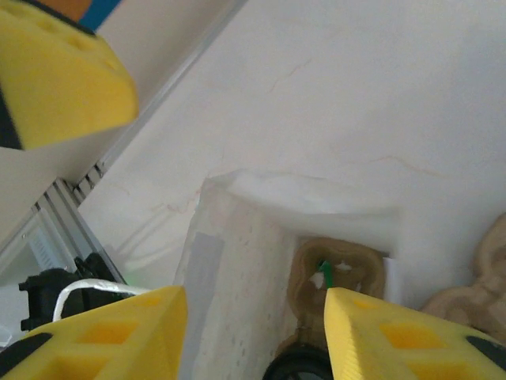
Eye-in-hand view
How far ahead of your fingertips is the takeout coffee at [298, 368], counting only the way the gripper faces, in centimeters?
10.4 cm
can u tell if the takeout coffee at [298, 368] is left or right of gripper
Right
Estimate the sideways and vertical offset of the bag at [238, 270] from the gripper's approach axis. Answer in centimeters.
Left 1.3 cm / down 9.9 cm
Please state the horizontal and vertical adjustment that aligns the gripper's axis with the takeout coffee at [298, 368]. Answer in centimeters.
Right 3.9 cm / down 19.0 cm
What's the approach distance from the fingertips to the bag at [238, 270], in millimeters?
127 mm
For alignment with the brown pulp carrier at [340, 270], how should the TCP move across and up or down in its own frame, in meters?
Right 0.108 m / down 0.194 m
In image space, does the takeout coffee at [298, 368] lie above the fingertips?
No
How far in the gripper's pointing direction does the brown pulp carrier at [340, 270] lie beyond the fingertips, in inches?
9.3 in
